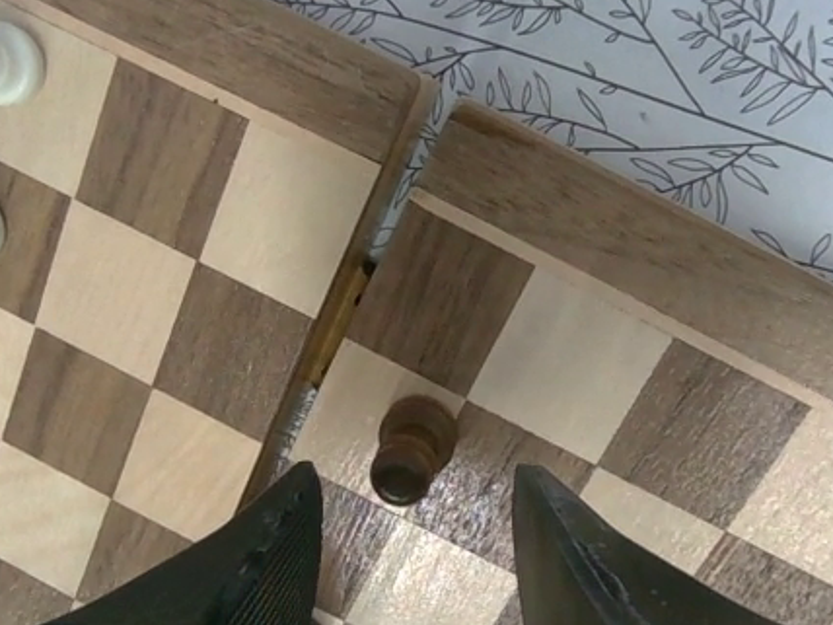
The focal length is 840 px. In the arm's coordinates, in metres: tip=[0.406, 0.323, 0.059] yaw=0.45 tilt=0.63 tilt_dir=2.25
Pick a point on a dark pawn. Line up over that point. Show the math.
Dark pawn: at (411, 448)
Spot straight below the gripper: (423, 468)
Offset right in the picture ≈ -0.004 m
Offset up in the picture ≈ 0.002 m
Picture right, in the arm's axes = (cos(yaw), sin(yaw)) = (cos(0.45), sin(0.45)) = (0.900, 0.435)
Picture up, in the arm's axes = (-sin(yaw), cos(yaw)) = (-0.435, 0.900)
Move = offset right × picture right + offset up × picture up = -0.004 × (0.900, 0.435) + 0.002 × (-0.435, 0.900) = (-0.004, 0.000) m
Goal = tip + move = (0.406, 0.323) + (-0.004, 0.000) = (0.402, 0.323) m
Length of the move = √((-0.004)² + 0.000²) = 0.004 m
Lined up before moving (within 0.02 m)? 0.004 < 0.02, so yes
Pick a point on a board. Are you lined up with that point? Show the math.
Board: at (758, 318)
Spot straight below the gripper: (423, 468)
Offset right in the picture ≈ 0.061 m
Offset up in the picture ≈ 0.025 m
Picture right, in the arm's axes = (cos(yaw), sin(yaw)) = (cos(0.45), sin(0.45)) = (0.900, 0.435)
Picture up, in the arm's axes = (-sin(yaw), cos(yaw)) = (-0.435, 0.900)
Move = offset right × picture right + offset up × picture up = 0.061 × (0.900, 0.435) + 0.025 × (-0.435, 0.900) = (0.044, 0.049) m
Goal = tip + move = (0.406, 0.323) + (0.044, 0.049) = (0.450, 0.372) m
Length of the move = √(0.044² + 0.049²) = 0.066 m
Lined up (within 0.02 m)? 0.066 ≥ 0.02, so no
